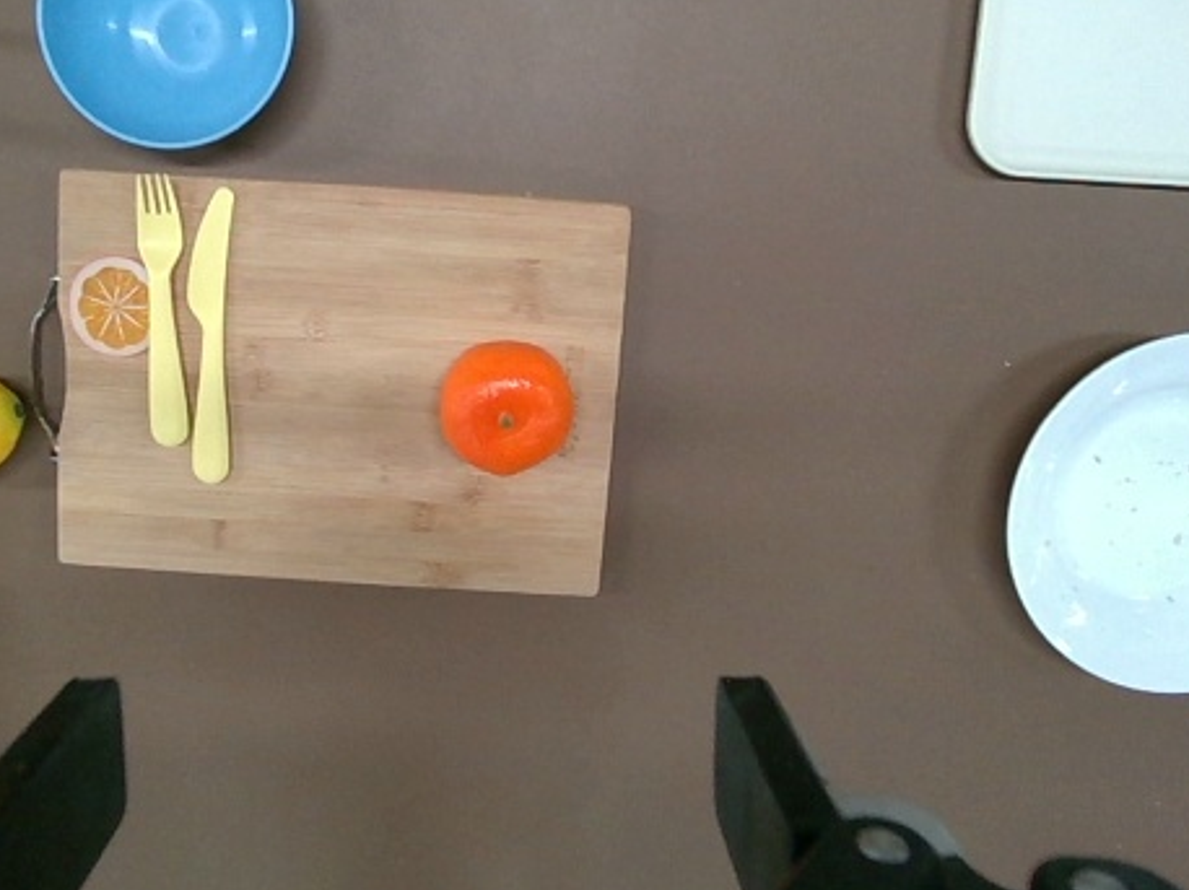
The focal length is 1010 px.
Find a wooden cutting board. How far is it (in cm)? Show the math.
Position in the image: (375, 491)
Edges: (66, 367), (616, 401)
Size in pixels = sqrt((616 - 66)**2 + (401 - 367)**2) = 551 px
Actual size ~ 32.2 cm
Depth = focal length * actual size / size in pixels = 1010 * 32.2 / 551 = 59.0 cm
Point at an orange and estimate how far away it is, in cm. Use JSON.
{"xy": [507, 408], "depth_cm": 53.6}
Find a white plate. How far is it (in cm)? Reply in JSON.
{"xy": [1174, 512], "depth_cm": 62.0}
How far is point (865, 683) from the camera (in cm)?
63.3
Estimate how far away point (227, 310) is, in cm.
58.3
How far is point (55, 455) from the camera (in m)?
0.603
